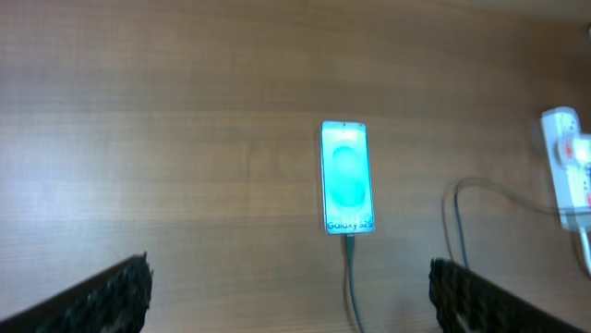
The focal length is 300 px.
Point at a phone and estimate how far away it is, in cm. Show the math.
Position in the image: (345, 166)
Edges: (343, 122), (350, 233)
Size in pixels = √((350 - 343)² + (233 - 122)²) = 111 px
Real size ≈ 15.7 cm
Distance = focal length · real size / size in pixels = 300 · 15.7 / 111 = 42.4 cm
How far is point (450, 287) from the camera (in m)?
0.087
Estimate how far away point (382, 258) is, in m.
0.406
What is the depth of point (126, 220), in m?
0.336
